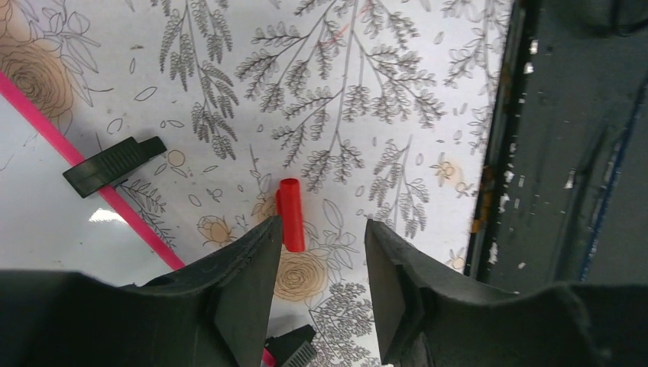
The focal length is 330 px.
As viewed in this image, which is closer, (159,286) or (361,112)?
(159,286)

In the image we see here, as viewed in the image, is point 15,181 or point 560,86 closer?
point 15,181

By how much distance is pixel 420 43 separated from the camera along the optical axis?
0.16 metres

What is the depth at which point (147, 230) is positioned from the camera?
0.520ft

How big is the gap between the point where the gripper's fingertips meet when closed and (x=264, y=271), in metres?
0.05

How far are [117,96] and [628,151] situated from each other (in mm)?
273

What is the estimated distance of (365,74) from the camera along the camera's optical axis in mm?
163

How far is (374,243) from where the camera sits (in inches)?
4.43

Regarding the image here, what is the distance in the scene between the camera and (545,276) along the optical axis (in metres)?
0.21

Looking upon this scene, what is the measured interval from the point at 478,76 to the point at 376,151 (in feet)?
0.21

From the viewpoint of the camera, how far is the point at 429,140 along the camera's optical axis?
17.6cm

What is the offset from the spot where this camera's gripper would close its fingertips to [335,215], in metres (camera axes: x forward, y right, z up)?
(0.042, 0.008, 0.002)

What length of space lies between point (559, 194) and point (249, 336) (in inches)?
7.48

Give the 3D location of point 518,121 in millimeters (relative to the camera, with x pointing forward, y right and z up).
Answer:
(173, 102, 34)

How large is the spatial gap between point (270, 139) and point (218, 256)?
0.293 ft

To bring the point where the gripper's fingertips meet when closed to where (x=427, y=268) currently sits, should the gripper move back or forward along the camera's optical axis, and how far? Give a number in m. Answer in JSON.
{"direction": "back", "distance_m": 0.060}

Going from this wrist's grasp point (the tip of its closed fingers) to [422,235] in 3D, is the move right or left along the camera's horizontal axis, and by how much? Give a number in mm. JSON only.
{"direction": "right", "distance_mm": 61}

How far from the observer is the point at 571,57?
161 millimetres

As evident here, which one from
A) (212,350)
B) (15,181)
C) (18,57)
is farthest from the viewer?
(18,57)

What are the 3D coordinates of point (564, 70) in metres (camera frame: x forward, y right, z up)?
(0.163, 0.120, 0.058)

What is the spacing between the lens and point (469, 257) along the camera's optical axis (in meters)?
0.21

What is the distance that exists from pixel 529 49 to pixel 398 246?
12.8 centimetres

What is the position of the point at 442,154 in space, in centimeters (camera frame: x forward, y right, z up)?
(17.9, 6.4, 1.8)

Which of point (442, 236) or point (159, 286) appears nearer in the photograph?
point (159, 286)

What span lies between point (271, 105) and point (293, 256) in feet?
0.30

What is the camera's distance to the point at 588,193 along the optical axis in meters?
0.19

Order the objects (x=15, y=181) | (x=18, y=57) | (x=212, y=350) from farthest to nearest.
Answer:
(x=18, y=57) → (x=15, y=181) → (x=212, y=350)
